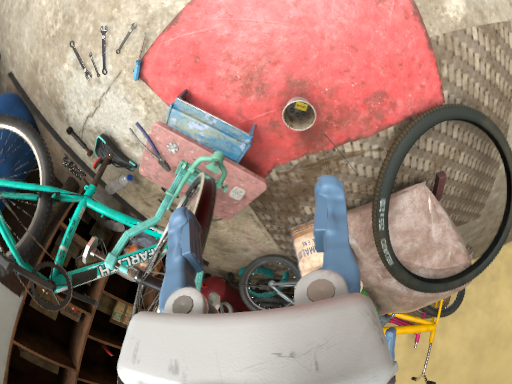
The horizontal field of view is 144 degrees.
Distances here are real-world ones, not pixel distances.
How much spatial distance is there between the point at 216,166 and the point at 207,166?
19 mm

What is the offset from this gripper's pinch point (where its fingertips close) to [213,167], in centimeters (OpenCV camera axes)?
(-8.6, -5.8, 28.7)

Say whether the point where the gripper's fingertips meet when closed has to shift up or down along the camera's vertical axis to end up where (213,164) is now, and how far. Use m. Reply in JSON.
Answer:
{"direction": "up", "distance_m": 0.064}

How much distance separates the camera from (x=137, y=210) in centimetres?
113.0

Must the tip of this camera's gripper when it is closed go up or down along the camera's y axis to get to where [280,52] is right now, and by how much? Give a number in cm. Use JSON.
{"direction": "up", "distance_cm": 36.9}

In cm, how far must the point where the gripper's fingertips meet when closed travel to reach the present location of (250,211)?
83.5

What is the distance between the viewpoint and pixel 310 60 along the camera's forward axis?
1.458ft

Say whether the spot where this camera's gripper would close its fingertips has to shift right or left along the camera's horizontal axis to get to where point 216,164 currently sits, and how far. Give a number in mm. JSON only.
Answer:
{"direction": "left", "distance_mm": 78}

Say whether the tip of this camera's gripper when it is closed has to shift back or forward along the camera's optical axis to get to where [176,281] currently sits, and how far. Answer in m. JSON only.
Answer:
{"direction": "back", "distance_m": 0.045}

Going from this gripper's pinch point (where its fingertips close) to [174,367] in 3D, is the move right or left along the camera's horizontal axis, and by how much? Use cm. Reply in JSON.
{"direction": "left", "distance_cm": 1.8}

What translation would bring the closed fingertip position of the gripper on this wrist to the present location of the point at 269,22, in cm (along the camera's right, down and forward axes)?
(3.5, -42.8, 26.1)

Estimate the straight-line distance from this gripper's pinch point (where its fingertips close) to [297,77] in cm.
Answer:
49.7

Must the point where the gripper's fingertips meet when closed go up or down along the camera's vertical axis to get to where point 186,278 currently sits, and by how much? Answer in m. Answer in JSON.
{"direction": "down", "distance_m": 0.030}

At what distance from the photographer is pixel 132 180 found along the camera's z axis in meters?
0.917

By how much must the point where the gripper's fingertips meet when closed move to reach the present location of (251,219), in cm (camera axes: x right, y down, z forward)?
(-2.1, 12.7, 87.8)

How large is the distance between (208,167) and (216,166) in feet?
0.055

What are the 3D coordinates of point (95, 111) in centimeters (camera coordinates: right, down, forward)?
(-67.2, -33.7, 62.3)

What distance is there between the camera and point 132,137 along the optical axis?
0.712 metres

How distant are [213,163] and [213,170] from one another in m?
0.014

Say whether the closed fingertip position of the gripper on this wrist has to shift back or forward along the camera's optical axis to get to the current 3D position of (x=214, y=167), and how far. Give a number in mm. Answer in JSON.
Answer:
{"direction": "forward", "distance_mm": 288}
